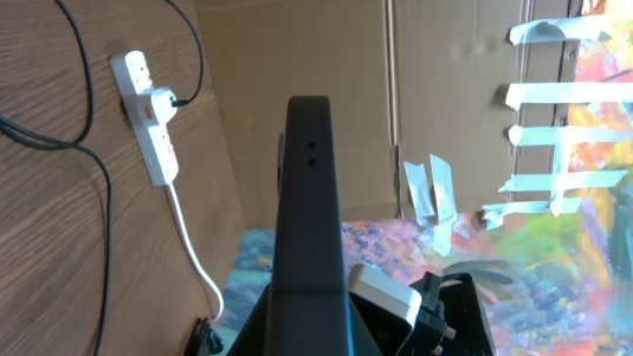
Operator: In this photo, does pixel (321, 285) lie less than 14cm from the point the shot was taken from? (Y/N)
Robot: Y.
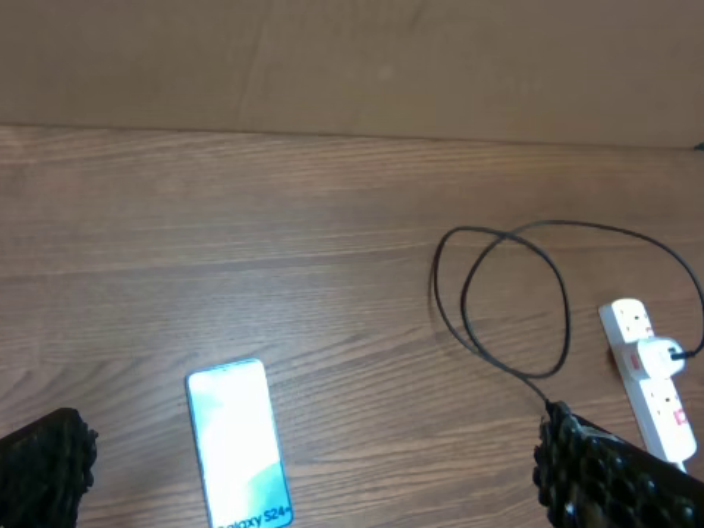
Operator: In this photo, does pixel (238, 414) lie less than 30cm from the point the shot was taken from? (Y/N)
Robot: N.
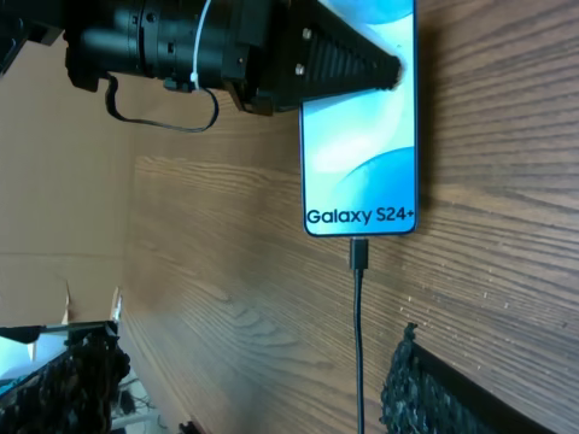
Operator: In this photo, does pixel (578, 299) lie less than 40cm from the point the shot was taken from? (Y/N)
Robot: Y.
